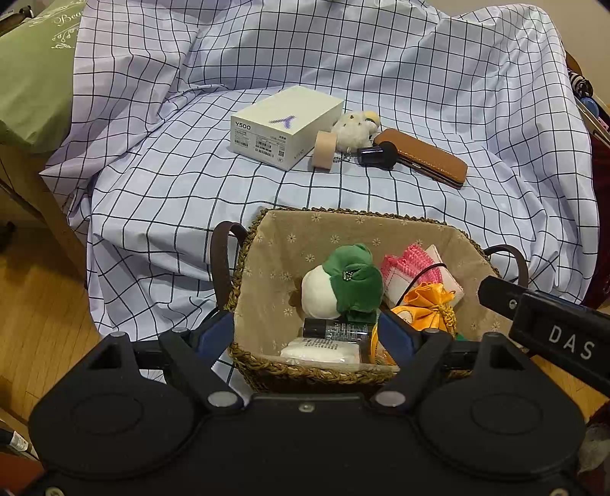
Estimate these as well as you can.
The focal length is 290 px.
**What's the camera-distance offset of the spot at pixel (302, 62) beyond the white plush toy @ (353, 130) (m)? Round it.**
0.14

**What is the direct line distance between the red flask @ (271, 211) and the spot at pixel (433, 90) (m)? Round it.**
Not in this picture

**Which is the more distant of the basket @ (244, 267) and the spot at pixel (431, 34)?**
spot at pixel (431, 34)

